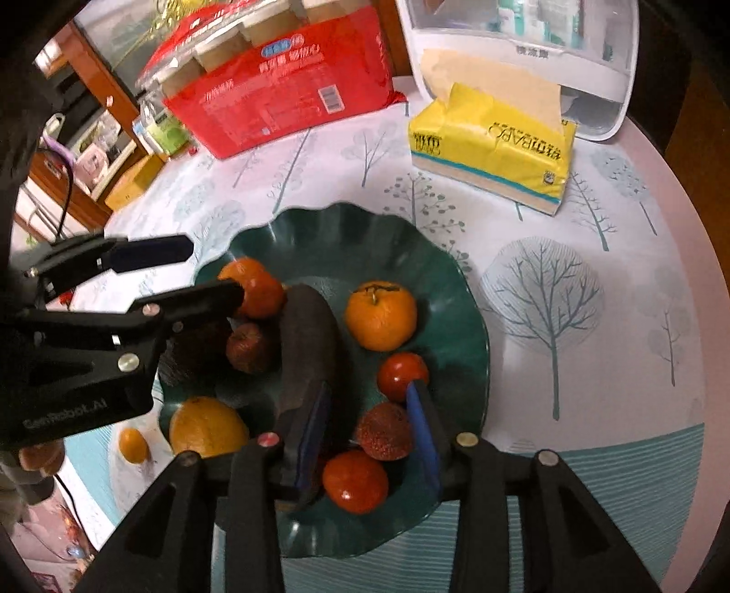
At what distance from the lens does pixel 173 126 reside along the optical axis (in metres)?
0.363

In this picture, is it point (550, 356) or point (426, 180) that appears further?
point (426, 180)

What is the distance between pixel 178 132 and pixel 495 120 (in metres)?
0.575

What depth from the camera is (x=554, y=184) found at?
0.149 meters

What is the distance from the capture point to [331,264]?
0.646 ft

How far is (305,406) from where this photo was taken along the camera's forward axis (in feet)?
0.319

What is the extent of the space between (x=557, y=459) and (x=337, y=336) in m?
0.125

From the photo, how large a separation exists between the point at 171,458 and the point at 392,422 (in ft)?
0.680

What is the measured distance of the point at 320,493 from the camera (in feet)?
0.444

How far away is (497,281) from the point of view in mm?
171

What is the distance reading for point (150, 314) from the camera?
7.7 centimetres

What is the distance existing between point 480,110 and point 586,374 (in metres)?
0.200

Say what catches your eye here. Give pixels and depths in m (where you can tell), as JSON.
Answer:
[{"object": "small orange", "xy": [133, 445]}, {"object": "bumpy red fruit", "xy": [383, 431], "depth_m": 0.123}, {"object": "red-orange fruit", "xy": [356, 481], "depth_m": 0.115}, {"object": "long dark fruit", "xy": [310, 338], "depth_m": 0.146}, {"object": "dark green wavy plate", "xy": [347, 219], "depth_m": 0.191}]

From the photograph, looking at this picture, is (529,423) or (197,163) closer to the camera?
(529,423)

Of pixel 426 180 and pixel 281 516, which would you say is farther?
pixel 426 180

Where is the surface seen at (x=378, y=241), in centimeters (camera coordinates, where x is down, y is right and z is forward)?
(-4.9, 0.8, 18.3)

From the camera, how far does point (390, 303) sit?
14.3 centimetres

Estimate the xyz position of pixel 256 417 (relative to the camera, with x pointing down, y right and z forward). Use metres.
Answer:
(0.070, -0.074, 0.169)
